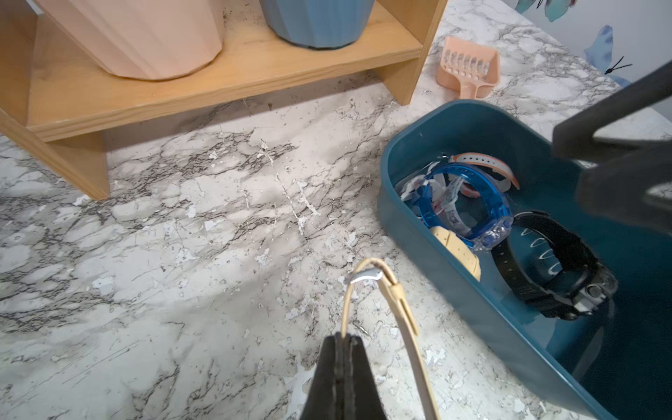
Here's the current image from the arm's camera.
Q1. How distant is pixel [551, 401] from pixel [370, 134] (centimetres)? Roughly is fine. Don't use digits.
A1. twenty-seven centimetres

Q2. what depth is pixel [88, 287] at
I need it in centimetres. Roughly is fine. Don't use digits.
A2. nineteen centimetres

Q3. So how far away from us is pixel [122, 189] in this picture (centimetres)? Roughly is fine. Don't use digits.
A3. twenty-three centimetres

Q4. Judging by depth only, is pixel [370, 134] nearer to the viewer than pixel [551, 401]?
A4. no

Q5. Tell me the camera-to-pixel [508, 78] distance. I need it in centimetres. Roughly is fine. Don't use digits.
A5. thirty-eight centimetres

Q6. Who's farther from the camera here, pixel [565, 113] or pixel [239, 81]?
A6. pixel [565, 113]

